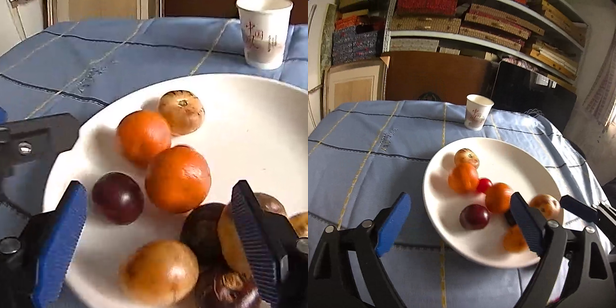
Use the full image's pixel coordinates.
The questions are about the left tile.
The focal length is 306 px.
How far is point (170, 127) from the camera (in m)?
0.275
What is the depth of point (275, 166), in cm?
24.3
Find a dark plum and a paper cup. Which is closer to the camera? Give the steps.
Dark plum: pixel (117, 198), depth ≈ 20.0 cm
Paper cup: pixel (264, 30), depth ≈ 35.2 cm
Compare the depths: 20.0 < 35.2
Closer to the camera: dark plum
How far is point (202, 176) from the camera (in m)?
0.200
